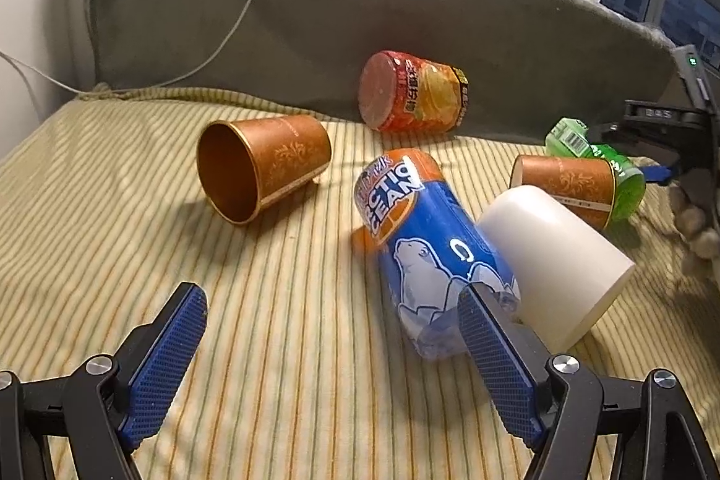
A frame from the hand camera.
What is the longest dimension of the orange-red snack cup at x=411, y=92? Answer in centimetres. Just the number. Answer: 11.6
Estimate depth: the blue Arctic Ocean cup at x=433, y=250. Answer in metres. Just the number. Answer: 0.180
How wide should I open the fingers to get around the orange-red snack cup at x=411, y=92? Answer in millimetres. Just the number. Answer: 81
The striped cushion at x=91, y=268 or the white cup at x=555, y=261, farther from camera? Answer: striped cushion
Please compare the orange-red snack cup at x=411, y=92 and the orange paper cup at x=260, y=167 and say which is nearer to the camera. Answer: orange paper cup
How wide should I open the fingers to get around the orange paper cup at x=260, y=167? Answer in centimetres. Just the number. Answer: 6.2
